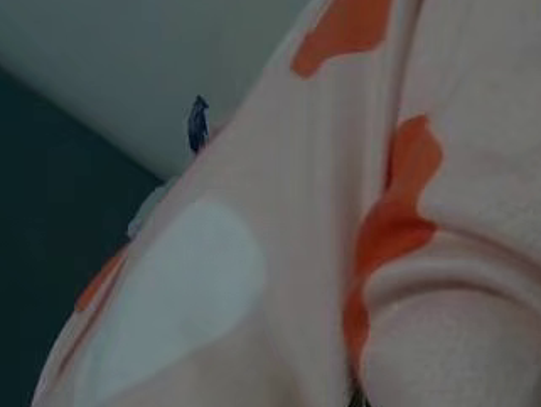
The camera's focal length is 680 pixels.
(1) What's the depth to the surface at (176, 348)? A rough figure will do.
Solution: 12 cm
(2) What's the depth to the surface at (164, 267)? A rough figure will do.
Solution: 14 cm
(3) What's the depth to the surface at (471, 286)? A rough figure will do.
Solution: 8 cm
